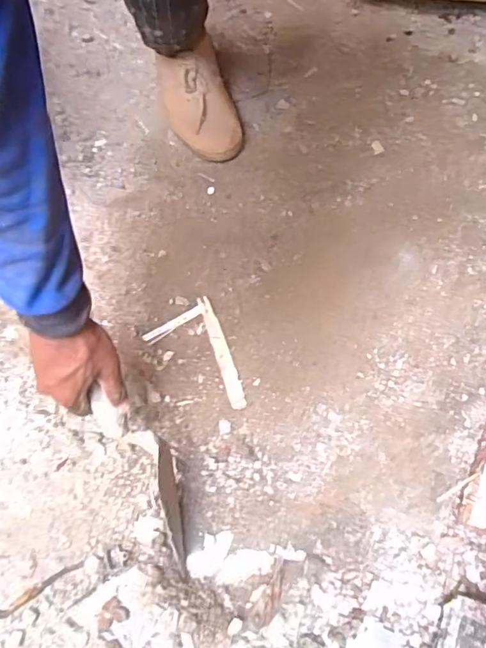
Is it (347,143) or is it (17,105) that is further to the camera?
(347,143)

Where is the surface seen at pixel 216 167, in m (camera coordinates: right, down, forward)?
(-0.039, -0.231, 0.753)

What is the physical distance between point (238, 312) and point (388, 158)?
0.339 metres

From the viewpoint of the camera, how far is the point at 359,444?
0.625m

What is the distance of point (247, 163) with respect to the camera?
752 millimetres

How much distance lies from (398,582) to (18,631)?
440mm

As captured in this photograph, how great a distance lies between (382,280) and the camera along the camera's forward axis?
2.291ft

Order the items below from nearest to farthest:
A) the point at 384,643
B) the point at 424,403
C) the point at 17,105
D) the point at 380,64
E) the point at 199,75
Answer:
the point at 17,105 < the point at 384,643 < the point at 424,403 < the point at 199,75 < the point at 380,64

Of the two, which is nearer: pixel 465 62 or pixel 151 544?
pixel 151 544

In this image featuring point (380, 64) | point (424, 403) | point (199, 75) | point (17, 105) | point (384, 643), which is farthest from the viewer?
point (380, 64)

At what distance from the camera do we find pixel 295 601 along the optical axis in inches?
23.19

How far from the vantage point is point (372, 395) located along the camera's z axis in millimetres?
636

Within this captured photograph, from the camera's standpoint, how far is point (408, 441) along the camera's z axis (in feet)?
2.041

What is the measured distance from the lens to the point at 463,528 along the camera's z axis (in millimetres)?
592

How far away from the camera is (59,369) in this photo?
1.536 ft

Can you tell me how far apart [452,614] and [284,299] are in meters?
0.405

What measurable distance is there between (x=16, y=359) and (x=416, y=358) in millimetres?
527

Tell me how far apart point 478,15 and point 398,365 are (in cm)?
66.2

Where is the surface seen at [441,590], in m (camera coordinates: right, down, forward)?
(0.230, 0.309, 0.590)

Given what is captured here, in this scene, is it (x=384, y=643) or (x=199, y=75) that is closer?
(x=384, y=643)

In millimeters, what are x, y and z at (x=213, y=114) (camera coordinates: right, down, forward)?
(-43, -302, 734)

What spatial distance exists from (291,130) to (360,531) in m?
0.574

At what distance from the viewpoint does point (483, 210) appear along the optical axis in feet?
2.468
